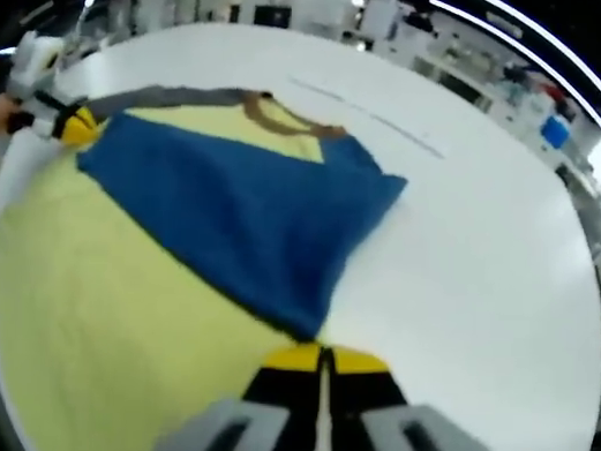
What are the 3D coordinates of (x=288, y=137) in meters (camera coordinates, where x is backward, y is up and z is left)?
(-0.233, 0.088, 0.013)

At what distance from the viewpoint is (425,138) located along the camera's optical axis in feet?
1.000

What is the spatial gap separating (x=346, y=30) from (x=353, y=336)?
2.588 metres

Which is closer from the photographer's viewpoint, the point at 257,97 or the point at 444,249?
the point at 444,249

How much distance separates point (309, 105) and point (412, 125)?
6.48 inches

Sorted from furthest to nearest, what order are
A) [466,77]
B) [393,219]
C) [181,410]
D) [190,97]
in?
[466,77] → [190,97] → [393,219] → [181,410]

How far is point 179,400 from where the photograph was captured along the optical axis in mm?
88

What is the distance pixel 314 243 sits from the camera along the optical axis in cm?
14.9

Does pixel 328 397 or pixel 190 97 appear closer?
pixel 328 397

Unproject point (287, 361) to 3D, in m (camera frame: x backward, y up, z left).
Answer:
(-0.092, -0.058, 0.006)

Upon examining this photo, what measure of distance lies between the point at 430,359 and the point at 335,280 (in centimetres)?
8.2

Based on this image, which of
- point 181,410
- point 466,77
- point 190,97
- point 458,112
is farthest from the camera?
point 466,77

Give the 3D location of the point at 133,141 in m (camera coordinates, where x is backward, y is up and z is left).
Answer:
(-0.197, 0.088, 0.176)

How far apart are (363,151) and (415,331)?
0.579ft

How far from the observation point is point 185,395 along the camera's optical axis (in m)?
0.091

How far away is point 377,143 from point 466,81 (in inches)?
86.33

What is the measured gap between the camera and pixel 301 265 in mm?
141

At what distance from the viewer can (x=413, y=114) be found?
36.7 cm

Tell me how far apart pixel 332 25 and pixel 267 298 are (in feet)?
8.624

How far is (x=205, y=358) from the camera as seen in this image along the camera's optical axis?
106 millimetres

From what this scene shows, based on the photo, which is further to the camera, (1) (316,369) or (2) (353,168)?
(2) (353,168)

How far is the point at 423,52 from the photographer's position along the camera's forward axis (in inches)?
63.23

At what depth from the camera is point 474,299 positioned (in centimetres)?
14.9
